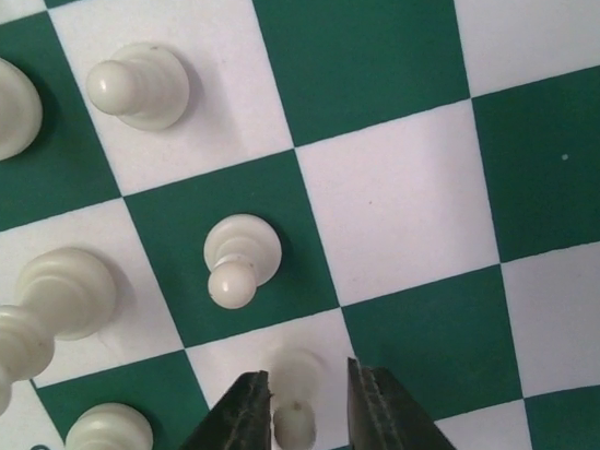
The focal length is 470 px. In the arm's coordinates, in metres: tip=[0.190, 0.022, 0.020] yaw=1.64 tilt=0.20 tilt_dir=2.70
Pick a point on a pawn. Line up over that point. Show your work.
Pawn: pixel (292, 400)
Where the gripper would land: (318, 397)
Offset right in the picture ≈ -0.006 m
Offset up in the picture ≈ -0.001 m
Picture right, in the arm's axes = (cos(yaw), sin(yaw)) = (cos(1.64), sin(1.64)) = (-0.069, 0.998)
Picture up, in the arm's axes = (-sin(yaw), cos(yaw)) = (-0.998, -0.069)
Move = offset right * picture right + offset up * picture up = -0.006 * (-0.069, 0.998) + (-0.001) * (-0.998, -0.069) = (0.001, -0.006) m
Target = tip + move = (0.190, 0.022) + (0.001, -0.006) = (0.191, 0.016) m
Distance to move = sqrt(0.001^2 + (-0.006)^2) = 0.006 m
Lined up to begin with (within 0.02 m)? 0.006 < 0.02, so yes
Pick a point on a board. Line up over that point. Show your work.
Board: pixel (555, 128)
Where the gripper would land: (318, 397)
Offset right in the picture ≈ 0.050 m
Offset up in the picture ≈ 0.052 m
Picture right, in the arm's axes = (cos(yaw), sin(yaw)) = (cos(1.64), sin(1.64)) = (-0.069, 0.998)
Picture up, in the arm's axes = (-sin(yaw), cos(yaw)) = (-0.998, -0.069)
Move = offset right * picture right + offset up * picture up = 0.050 * (-0.069, 0.998) + 0.052 * (-0.998, -0.069) = (-0.055, 0.046) m
Target = tip + move = (0.190, 0.022) + (-0.055, 0.046) = (0.135, 0.068) m
Distance to move = sqrt((-0.055)^2 + 0.046^2) = 0.072 m
Lined up to begin with (within 0.02 m)? 0.072 >= 0.02, so no
